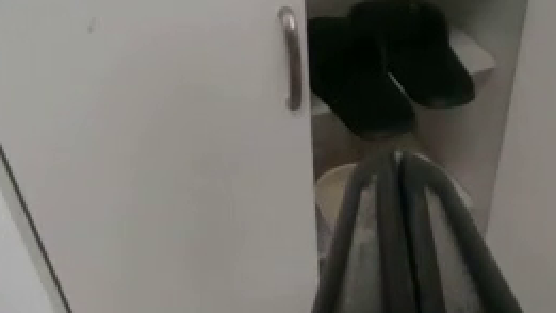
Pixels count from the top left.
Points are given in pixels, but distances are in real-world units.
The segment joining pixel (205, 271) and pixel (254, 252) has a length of 0.051 m.
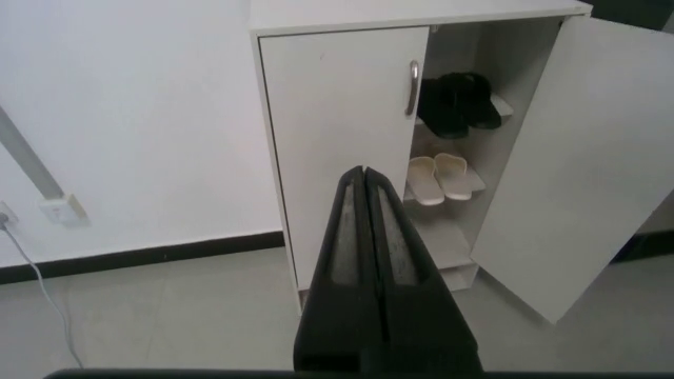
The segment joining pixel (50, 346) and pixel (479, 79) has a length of 1.306 m.
